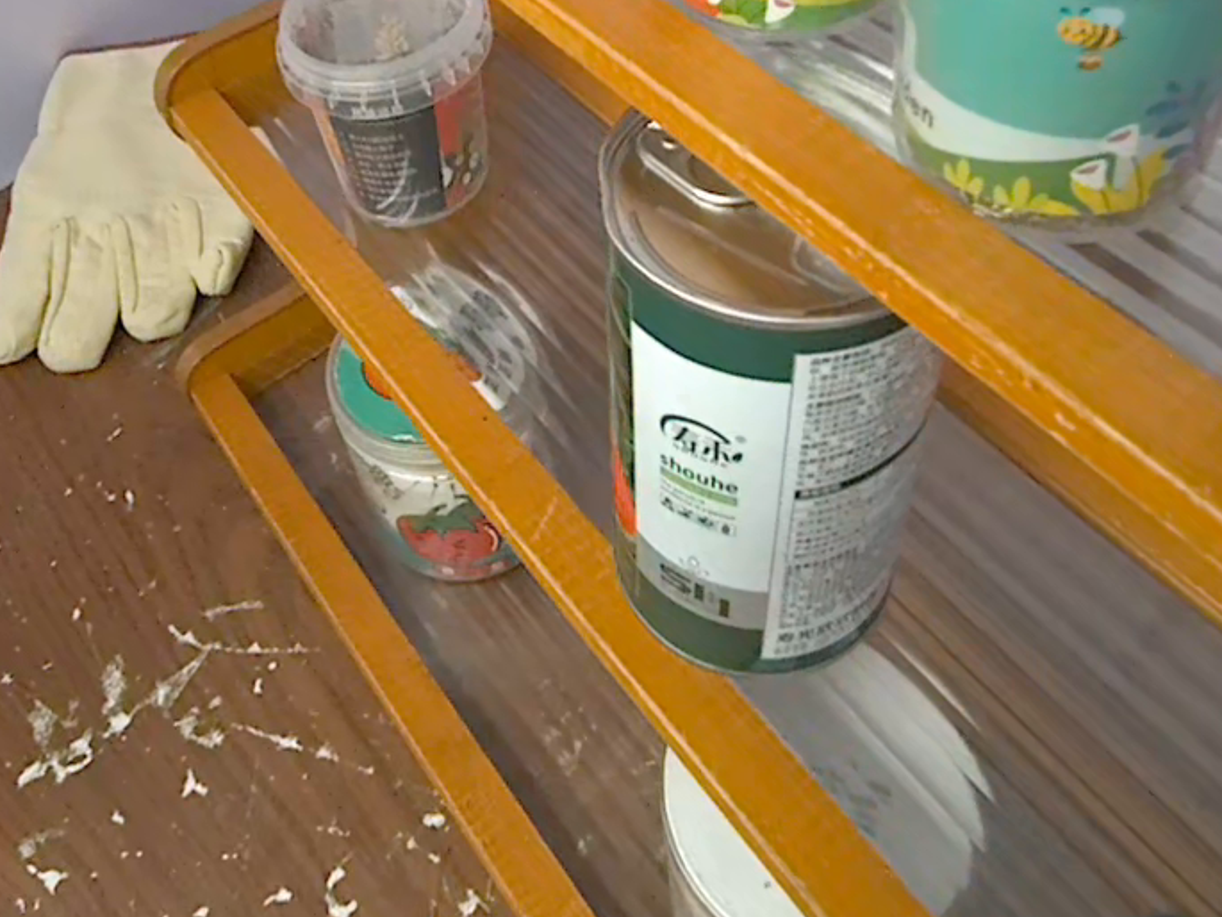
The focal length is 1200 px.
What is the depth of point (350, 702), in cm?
47.7
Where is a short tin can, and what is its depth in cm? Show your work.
Position in the image: (769, 377)
Edges: (612, 398), (936, 383)
Apparent span = sqrt((936 - 612)**2 + (398 - 383)**2) = 324 px
Physical span ~ 6.5 cm
Distance from the camera = focal length * physical span / apparent span = 1200 * 6.5 / 324 = 24.1 cm
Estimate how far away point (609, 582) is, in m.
0.320
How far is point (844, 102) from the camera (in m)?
0.228
